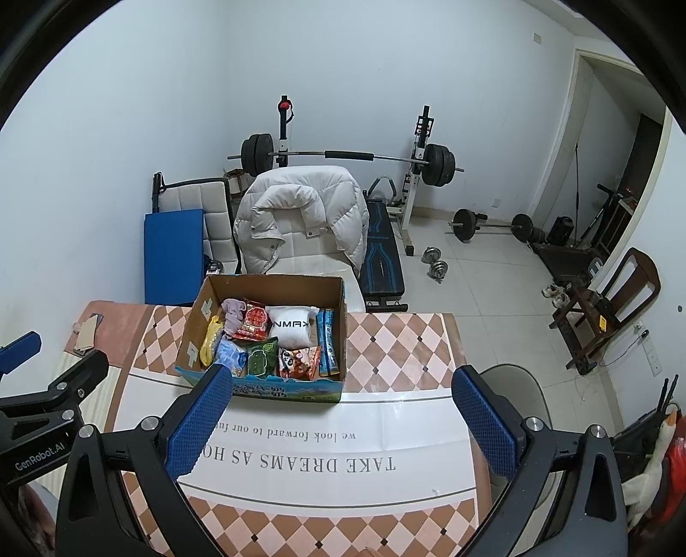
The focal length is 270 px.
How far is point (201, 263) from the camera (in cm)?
100.2
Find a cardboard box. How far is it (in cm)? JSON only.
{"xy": [343, 326], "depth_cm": 52.7}
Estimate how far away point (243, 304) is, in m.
0.604
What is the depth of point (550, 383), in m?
1.232
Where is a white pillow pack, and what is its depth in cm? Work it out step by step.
Pixel: (290, 330)
Edges: (291, 306), (291, 349)
Span in the image = 349 − 306 = 43 px
Physical span ≈ 9.5 cm
Distance from the camera = focal length × physical span / span in the image = 270 × 9.5 / 43 = 59.7 cm
